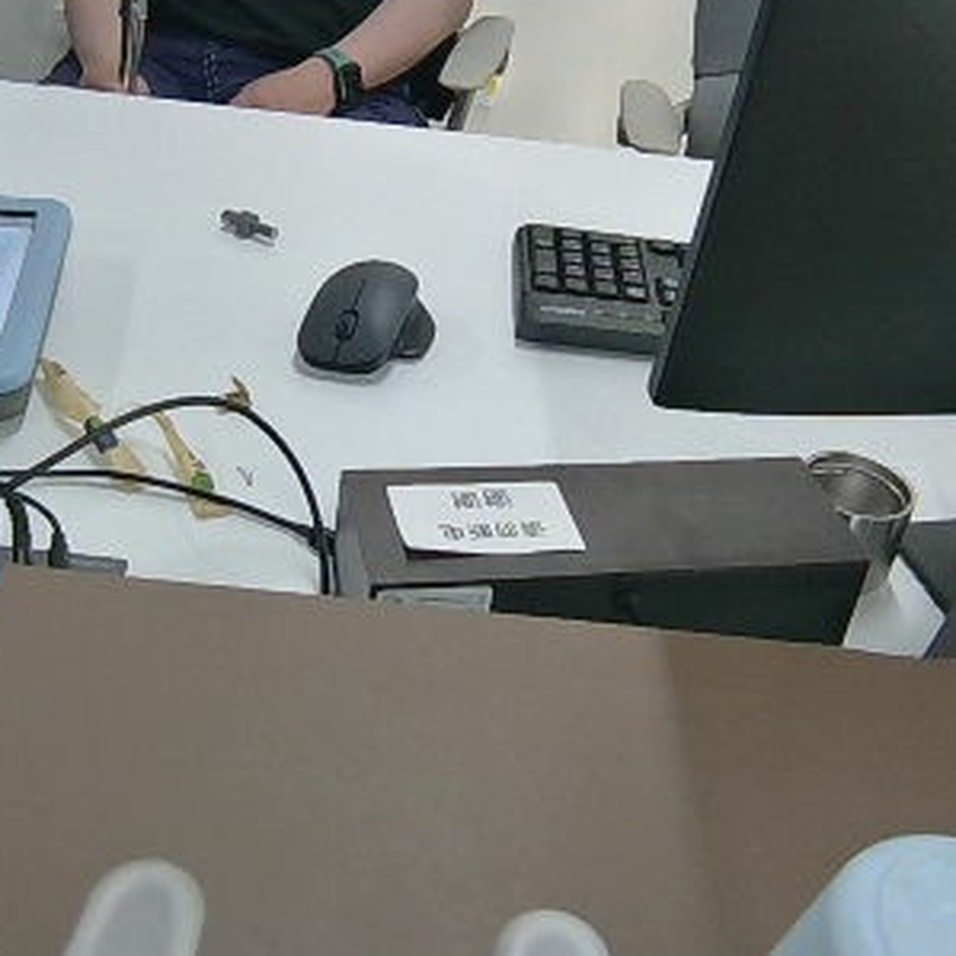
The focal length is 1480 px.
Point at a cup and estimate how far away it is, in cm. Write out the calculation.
Location: (864, 490)
Opposite edges: (846, 450), (894, 555)
Size in pixels = √((894 - 846)² + (555 - 450)²) = 115 px
Actual size ≈ 5.8 cm
Depth = focal length · actual size / size in pixels = 1480 · 5.8 / 115 = 74.6 cm
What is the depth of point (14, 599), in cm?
52.0
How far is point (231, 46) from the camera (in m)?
1.690
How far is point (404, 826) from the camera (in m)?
0.455
